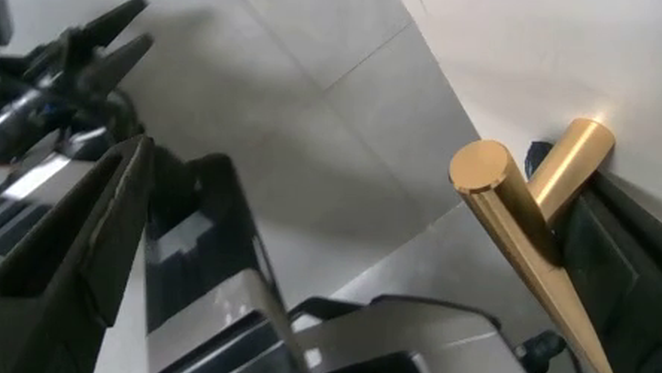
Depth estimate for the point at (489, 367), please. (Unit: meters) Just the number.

0.481

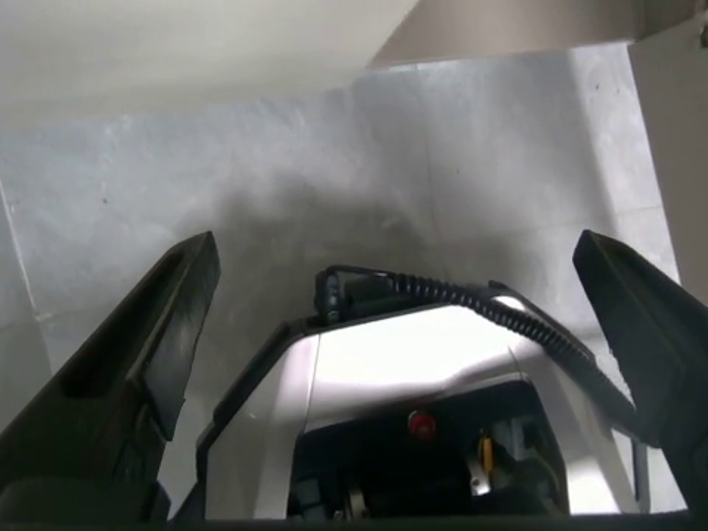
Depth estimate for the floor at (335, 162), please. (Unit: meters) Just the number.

0.649

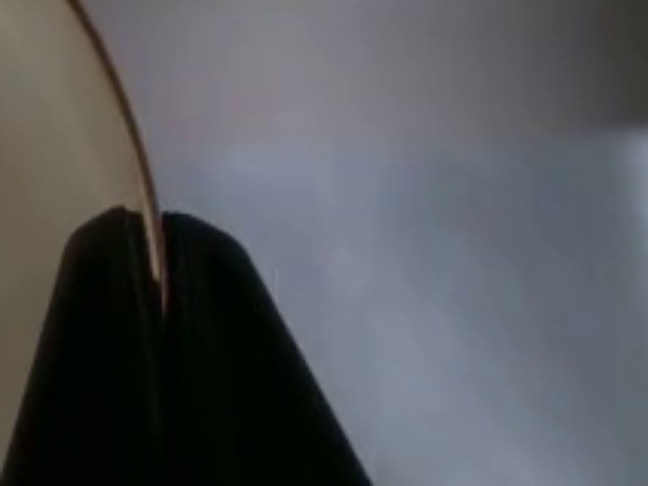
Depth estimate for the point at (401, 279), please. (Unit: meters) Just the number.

0.625

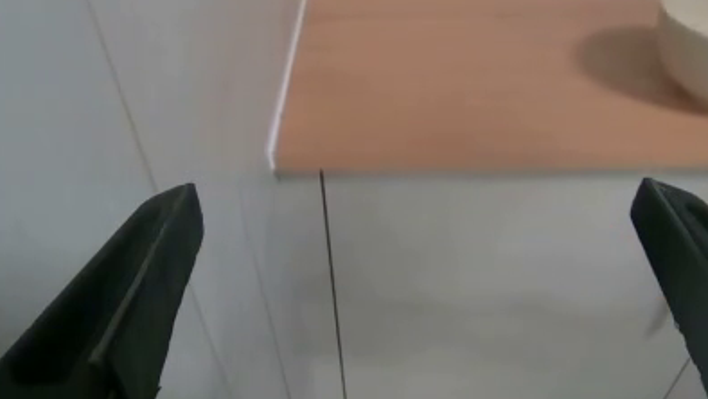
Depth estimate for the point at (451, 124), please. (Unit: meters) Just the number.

0.442

